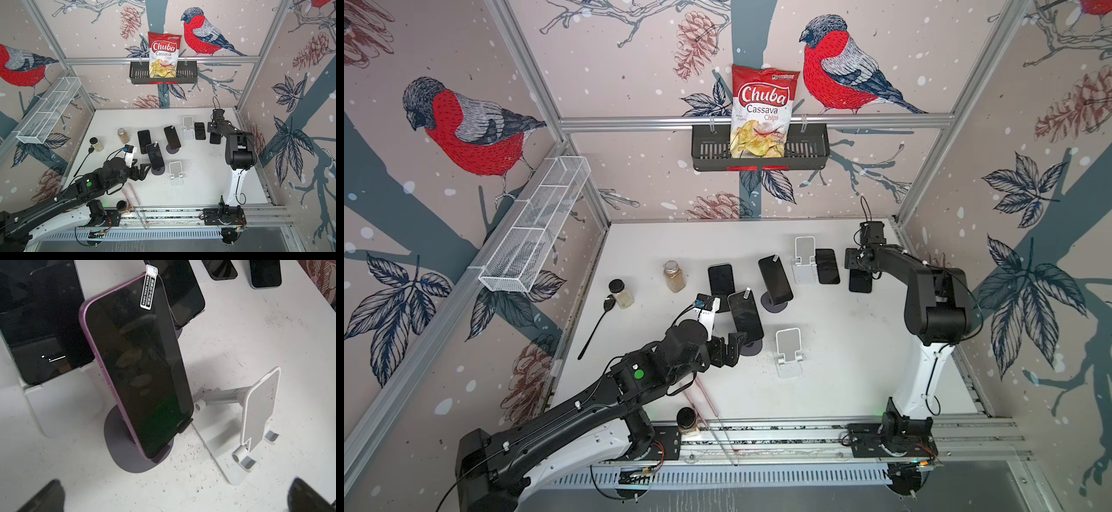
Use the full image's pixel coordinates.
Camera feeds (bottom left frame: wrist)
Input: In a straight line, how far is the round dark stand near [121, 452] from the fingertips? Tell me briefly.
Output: 18.9 cm, roughly.
